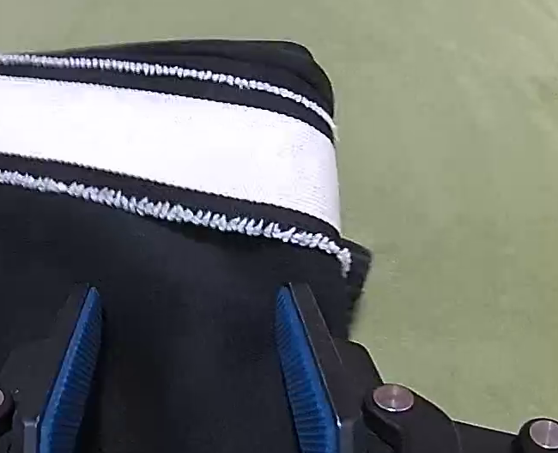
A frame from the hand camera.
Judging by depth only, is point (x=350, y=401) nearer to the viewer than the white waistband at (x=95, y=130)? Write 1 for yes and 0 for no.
1

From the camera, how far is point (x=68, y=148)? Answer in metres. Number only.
0.136

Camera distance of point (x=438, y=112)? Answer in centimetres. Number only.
24.2

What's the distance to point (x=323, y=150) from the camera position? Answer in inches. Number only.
5.7

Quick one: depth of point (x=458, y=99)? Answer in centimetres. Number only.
24.9

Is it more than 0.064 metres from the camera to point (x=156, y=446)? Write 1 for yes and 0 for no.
1

